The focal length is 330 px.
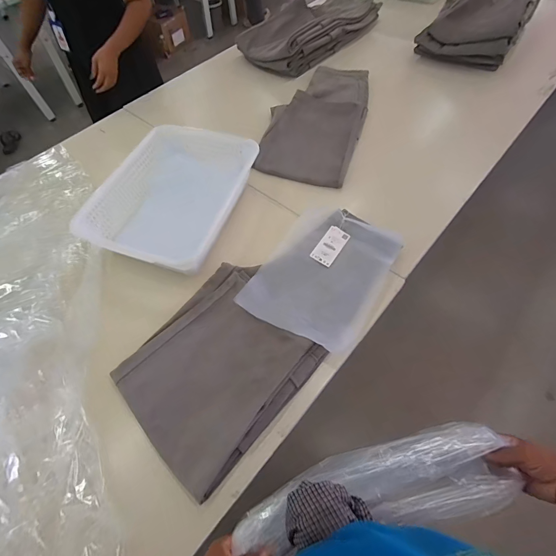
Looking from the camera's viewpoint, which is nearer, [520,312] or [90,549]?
[90,549]

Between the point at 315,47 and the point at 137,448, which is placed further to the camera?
the point at 315,47

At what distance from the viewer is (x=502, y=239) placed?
57.29 inches

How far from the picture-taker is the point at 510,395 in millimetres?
1659

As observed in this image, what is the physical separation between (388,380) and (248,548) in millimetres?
1668

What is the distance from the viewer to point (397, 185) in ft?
6.313

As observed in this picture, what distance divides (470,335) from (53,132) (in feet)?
9.309

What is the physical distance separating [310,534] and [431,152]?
172.1cm

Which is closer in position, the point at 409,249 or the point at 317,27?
the point at 317,27

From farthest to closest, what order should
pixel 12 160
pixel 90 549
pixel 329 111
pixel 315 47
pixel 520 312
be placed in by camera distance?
pixel 12 160
pixel 520 312
pixel 315 47
pixel 329 111
pixel 90 549

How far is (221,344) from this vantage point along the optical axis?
66.9 cm

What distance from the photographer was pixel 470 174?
5.230ft

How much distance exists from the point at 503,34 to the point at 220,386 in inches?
53.05

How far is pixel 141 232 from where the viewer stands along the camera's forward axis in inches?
32.00

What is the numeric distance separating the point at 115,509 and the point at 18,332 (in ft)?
1.230

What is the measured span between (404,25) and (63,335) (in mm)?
1706

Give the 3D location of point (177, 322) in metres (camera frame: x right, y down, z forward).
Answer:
(-0.225, 0.095, 0.716)

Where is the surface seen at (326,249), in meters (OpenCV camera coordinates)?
(0.114, -0.072, 0.794)

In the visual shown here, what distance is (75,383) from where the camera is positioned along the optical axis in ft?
2.144

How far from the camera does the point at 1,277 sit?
0.771 m

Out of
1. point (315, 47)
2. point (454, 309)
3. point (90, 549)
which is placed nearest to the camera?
point (90, 549)

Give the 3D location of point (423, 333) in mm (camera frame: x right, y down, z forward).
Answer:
(808, 300, 1891)

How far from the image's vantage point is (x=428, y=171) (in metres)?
1.761
